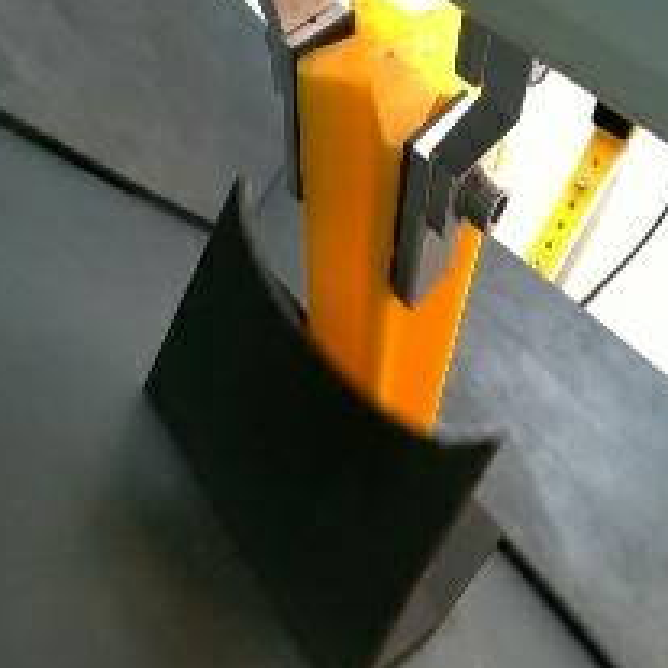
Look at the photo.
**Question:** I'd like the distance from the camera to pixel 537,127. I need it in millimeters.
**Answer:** 588

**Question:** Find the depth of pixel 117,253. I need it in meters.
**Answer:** 0.292

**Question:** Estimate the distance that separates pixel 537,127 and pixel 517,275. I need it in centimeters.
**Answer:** 19.2

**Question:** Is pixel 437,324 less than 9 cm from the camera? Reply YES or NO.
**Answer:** NO

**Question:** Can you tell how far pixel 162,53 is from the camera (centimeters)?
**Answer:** 42.6

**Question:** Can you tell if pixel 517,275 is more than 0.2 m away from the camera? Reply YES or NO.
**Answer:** YES

